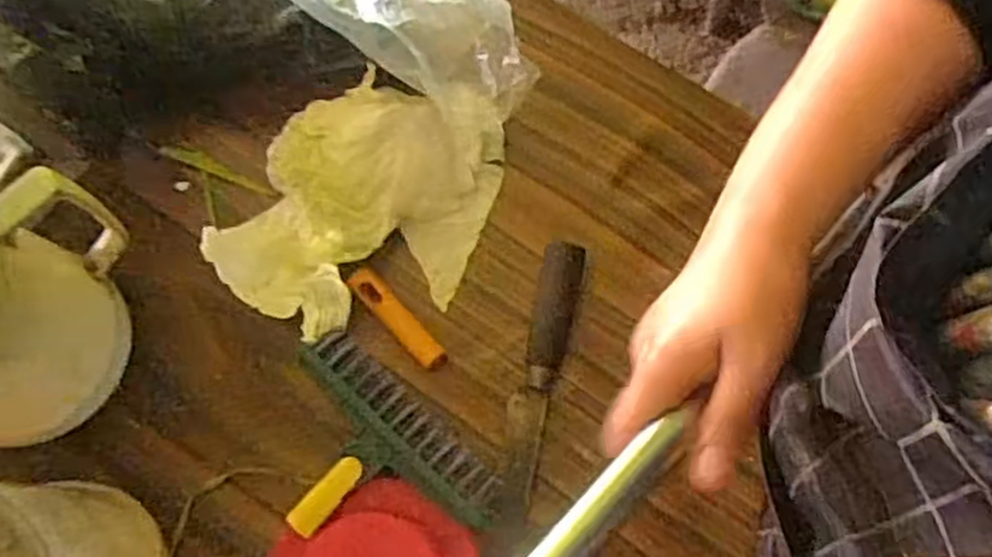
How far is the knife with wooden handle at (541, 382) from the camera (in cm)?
61.6
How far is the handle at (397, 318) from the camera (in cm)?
62.0
